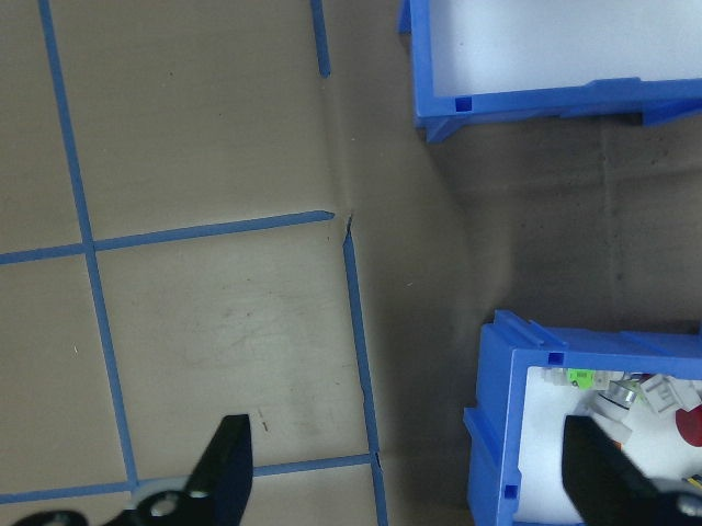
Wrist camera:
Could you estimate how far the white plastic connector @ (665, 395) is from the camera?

42.5 cm

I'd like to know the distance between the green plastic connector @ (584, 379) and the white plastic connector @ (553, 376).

2.7 cm

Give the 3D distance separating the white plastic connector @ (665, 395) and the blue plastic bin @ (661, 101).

24.4 cm

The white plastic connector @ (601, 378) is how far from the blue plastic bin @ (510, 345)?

12.0 cm

